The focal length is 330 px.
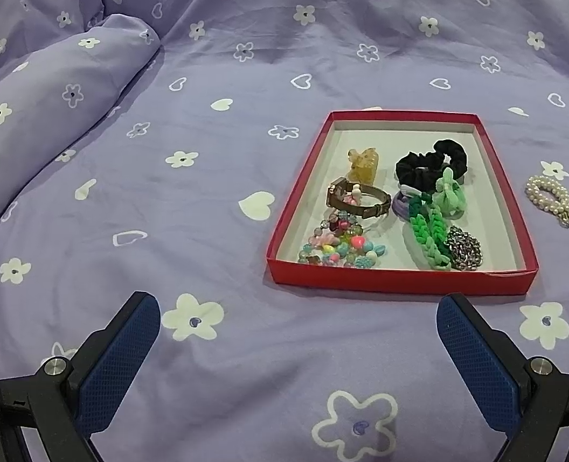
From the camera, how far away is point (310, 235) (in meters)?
0.30

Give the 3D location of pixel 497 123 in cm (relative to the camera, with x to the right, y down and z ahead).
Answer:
(31.1, -15.1, 39.5)

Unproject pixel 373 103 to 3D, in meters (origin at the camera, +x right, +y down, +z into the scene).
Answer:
(0.139, -0.198, 0.479)

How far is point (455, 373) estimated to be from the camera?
15.3 centimetres

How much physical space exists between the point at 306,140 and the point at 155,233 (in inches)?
8.90

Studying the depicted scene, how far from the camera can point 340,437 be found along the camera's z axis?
14.2 cm

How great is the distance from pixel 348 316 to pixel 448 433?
0.347 ft

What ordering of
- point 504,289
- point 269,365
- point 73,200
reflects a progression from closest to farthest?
point 269,365 < point 504,289 < point 73,200

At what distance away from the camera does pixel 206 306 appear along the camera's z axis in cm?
23.7

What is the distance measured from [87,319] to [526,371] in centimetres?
28.8

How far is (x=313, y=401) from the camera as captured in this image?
0.16 meters

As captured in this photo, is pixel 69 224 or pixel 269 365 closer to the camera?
pixel 269 365

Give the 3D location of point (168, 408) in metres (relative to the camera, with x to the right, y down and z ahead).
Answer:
(-0.071, 0.111, 0.176)

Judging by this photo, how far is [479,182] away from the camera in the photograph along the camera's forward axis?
0.32 metres

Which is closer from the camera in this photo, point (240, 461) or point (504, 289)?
point (240, 461)

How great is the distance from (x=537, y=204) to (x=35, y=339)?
1.655ft

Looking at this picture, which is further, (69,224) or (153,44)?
(153,44)

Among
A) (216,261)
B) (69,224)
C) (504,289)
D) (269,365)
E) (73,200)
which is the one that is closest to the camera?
(269,365)

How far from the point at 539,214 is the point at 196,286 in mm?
333

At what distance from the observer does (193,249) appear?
0.29 meters

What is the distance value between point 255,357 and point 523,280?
0.634 feet

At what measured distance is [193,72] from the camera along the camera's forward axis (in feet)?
1.92

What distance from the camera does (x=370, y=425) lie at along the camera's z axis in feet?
0.47
